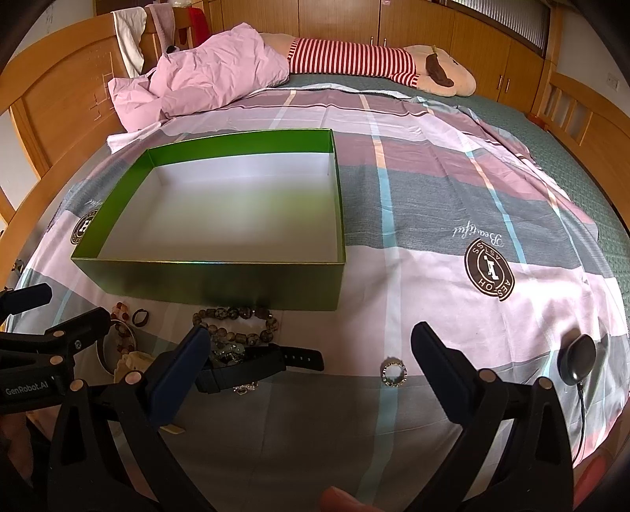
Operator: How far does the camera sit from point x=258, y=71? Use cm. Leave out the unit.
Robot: 55.4
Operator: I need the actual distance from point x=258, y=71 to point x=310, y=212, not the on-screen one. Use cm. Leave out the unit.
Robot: 58.3
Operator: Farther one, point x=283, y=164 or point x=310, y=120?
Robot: point x=310, y=120
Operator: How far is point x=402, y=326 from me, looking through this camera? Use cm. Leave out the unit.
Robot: 20.2
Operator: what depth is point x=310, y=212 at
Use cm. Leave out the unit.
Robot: 28.7
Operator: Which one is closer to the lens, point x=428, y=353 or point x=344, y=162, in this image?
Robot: point x=428, y=353
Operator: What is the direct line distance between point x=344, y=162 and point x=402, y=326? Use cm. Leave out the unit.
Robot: 26.1
